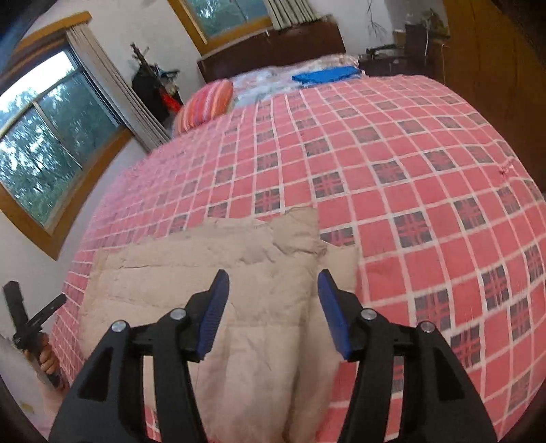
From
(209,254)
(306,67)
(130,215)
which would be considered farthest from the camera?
(306,67)

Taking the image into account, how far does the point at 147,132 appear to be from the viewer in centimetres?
169.3

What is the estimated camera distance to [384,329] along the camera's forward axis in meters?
0.064

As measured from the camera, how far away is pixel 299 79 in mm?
1295

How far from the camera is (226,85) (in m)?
1.399

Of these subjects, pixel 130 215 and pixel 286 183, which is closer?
pixel 286 183

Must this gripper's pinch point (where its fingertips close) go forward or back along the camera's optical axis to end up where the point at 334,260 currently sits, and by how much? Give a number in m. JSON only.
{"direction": "forward", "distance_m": 0.094}

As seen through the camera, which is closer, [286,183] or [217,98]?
[286,183]

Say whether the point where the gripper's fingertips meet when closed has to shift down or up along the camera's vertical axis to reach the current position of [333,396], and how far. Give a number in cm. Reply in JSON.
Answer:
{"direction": "down", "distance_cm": 13.0}

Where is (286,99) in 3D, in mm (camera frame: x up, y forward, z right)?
(363, 535, 36)

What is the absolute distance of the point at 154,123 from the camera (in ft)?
5.756

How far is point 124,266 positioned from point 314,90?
2.210ft

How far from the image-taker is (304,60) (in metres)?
1.886

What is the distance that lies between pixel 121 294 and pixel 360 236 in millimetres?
427

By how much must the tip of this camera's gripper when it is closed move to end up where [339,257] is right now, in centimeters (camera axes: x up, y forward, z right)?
(-0.1, 9.4, 7.1)

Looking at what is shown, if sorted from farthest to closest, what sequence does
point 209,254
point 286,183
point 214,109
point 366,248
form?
point 214,109
point 286,183
point 209,254
point 366,248

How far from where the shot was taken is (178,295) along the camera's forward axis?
0.259m

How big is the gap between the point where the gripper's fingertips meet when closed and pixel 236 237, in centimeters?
15.8

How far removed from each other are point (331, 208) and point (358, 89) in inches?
16.02

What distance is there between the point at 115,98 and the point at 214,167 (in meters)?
1.933

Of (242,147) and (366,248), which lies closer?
(366,248)

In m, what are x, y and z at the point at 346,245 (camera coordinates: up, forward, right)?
(-0.025, 0.230, 0.083)

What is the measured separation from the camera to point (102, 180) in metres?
1.320

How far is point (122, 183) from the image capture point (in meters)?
0.741

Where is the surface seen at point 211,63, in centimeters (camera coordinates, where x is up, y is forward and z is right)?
(201.4, 197.4, -79.3)

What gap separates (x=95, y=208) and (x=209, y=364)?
5.731ft
